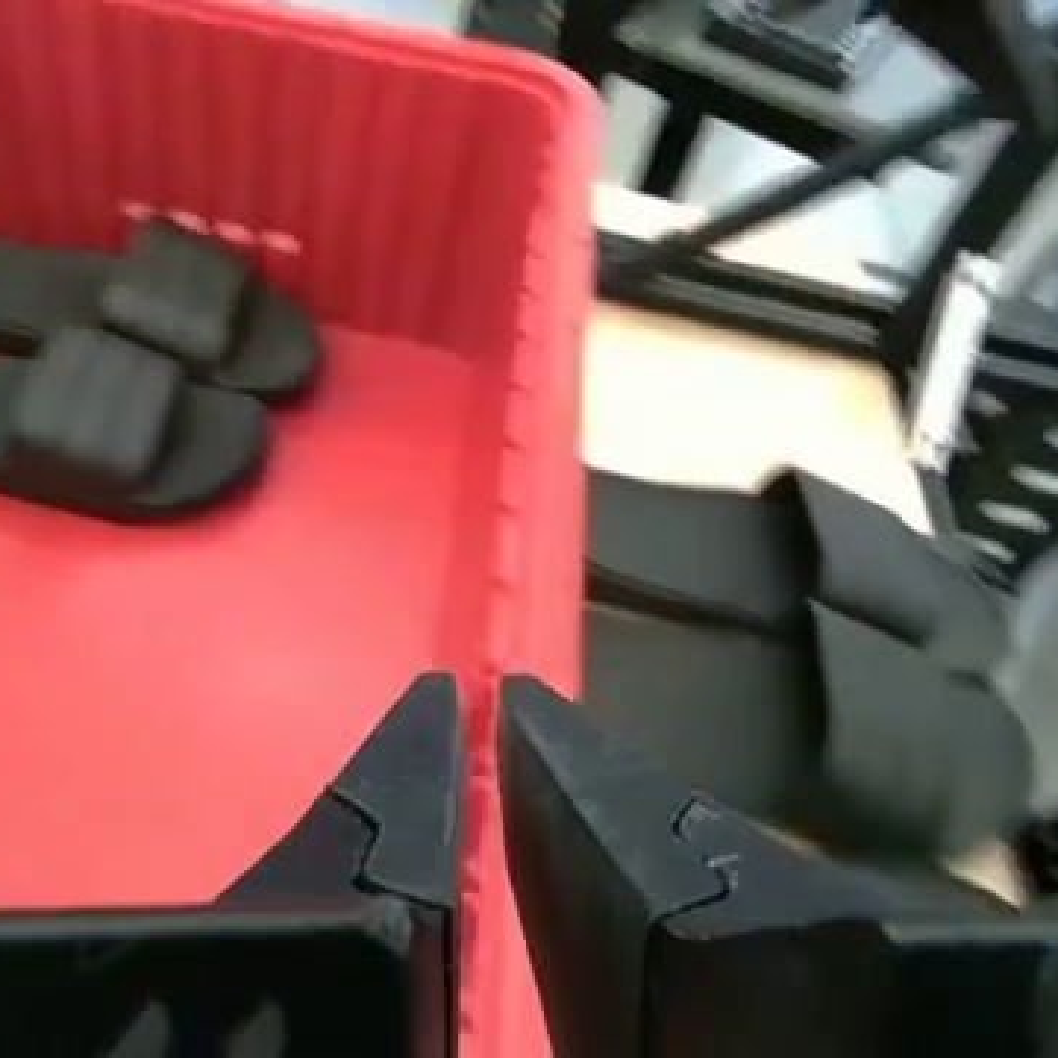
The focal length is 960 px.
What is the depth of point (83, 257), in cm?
61.5
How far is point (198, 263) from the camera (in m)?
0.595
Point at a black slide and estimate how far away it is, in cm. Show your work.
Position in the image: (80, 430)
Endpoints: (23, 496), (63, 333)
Size in the image = sqrt((63 - 23)^2 + (496 - 333)^2) = 168 px
True size: about 9.3 cm
Depth = focal length * true size / size in the image = 960 * 9.3 / 168 = 53.1 cm
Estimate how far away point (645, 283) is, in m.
0.763
